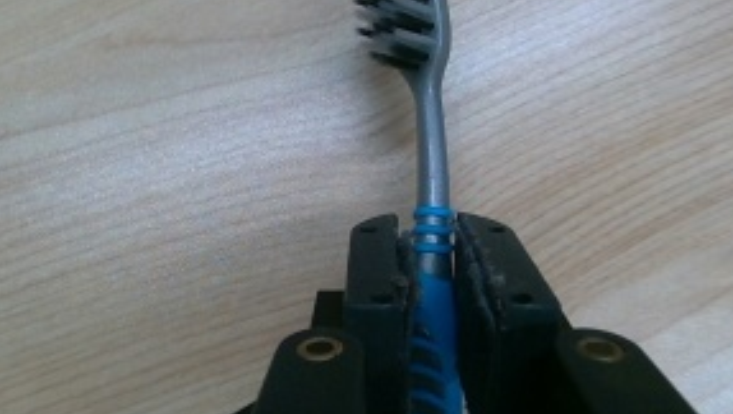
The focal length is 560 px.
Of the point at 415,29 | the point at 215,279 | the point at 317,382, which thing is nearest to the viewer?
the point at 317,382

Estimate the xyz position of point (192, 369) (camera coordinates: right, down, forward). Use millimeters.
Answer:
(-37, 34, 116)

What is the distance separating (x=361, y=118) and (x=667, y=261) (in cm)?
7.5

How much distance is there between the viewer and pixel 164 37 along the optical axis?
0.422 feet

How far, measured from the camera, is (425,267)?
0.313ft

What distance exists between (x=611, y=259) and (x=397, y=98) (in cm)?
6.0

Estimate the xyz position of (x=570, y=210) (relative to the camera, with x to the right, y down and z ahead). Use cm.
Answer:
(4.5, 0.1, 12.3)

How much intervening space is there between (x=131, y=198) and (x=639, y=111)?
116 millimetres

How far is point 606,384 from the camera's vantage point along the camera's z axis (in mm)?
65

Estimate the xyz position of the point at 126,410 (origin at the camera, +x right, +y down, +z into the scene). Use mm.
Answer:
(-50, 42, 114)

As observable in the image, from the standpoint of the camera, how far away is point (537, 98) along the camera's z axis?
12.7 centimetres

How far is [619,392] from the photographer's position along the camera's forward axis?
63 millimetres

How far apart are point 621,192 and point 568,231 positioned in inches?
0.60

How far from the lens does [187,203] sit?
0.122m

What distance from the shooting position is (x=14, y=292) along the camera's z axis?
0.118 meters

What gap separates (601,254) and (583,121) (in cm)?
3.0

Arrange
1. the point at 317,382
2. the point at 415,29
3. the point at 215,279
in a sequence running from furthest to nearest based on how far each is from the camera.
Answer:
the point at 215,279
the point at 415,29
the point at 317,382

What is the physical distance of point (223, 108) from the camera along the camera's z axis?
126mm

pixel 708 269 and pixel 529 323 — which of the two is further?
pixel 708 269

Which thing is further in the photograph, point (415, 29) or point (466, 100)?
point (466, 100)

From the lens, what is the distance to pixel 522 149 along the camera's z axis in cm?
12.5

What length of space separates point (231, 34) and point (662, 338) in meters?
0.118

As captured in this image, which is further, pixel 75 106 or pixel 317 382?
pixel 75 106
